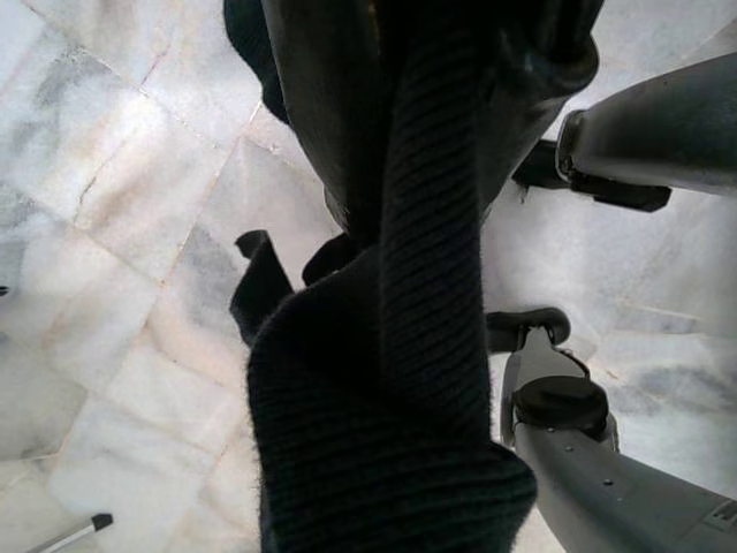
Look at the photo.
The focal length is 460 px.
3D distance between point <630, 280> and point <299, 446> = 30.4 inches
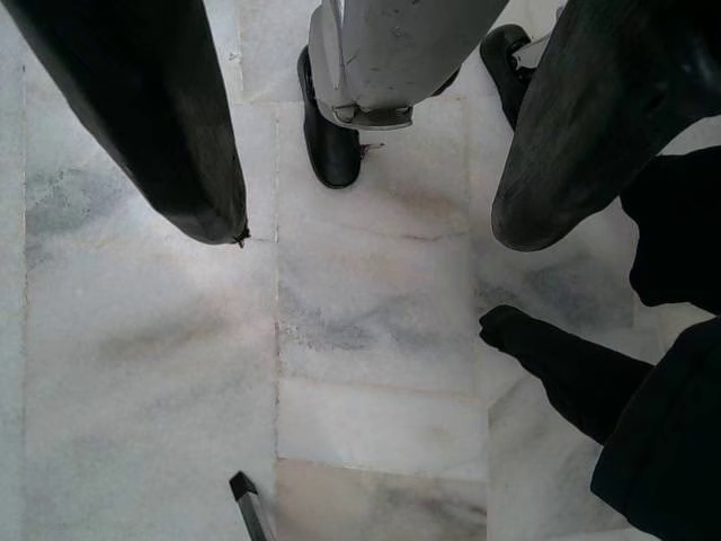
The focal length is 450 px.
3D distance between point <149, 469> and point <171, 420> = 3.0 inches
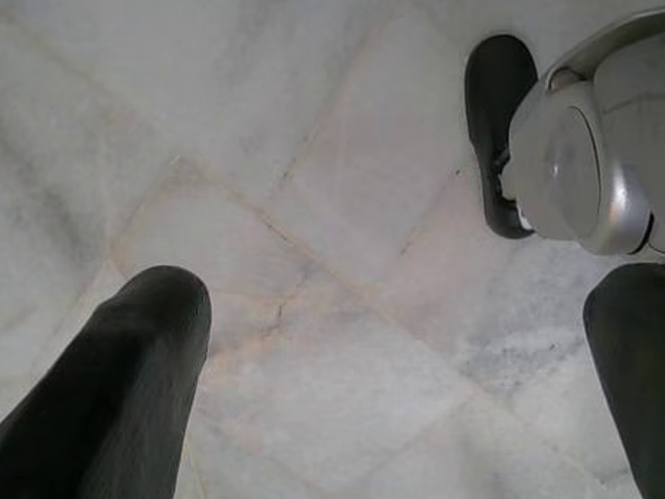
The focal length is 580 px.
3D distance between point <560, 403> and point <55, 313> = 22.3 inches
